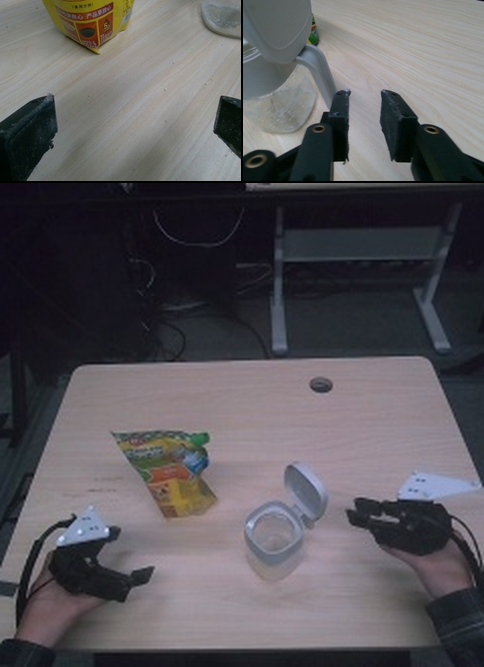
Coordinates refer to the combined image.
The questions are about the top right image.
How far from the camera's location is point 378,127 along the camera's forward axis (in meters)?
0.186

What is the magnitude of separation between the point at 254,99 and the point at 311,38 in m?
0.189

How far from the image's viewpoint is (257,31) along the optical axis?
8.6 centimetres

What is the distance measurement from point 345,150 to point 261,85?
97 millimetres

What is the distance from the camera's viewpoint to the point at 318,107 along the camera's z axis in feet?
0.685

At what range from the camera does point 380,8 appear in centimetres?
40.4

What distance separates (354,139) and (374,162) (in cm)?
3.2

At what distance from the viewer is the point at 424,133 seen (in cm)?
6.8

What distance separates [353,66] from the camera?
0.259 metres

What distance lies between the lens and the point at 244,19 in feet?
0.257

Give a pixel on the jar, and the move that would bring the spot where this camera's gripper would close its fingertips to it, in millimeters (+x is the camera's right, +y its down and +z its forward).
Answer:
[266, 88], offset (-81, -8, 19)

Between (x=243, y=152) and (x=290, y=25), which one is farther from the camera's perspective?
(x=243, y=152)

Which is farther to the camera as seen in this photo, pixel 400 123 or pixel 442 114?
pixel 442 114

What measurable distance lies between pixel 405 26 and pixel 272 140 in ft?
1.011

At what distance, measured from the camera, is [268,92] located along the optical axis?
0.443ft

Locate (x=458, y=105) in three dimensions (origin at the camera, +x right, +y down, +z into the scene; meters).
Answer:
(0.110, 0.017, 0.201)

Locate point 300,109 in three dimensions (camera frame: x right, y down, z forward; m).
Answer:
(-0.070, 0.021, 0.177)

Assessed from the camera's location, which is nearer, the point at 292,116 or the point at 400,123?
the point at 400,123
